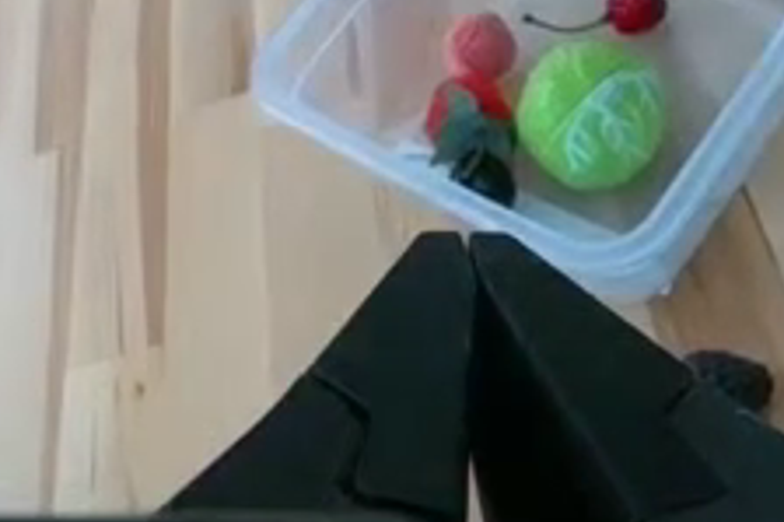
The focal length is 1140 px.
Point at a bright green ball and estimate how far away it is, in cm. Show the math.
Position in the image: (593, 103)
Edges: (567, 183), (617, 48)
Span in the image = sqrt((617 - 567)**2 + (183 - 48)**2) = 144 px
Physical span ~ 5.0 cm
Depth = focal length * physical span / span in the image = 1140 * 5.0 / 144 = 39.6 cm
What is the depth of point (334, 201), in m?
0.431
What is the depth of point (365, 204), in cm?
42.5
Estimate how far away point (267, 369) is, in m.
0.394
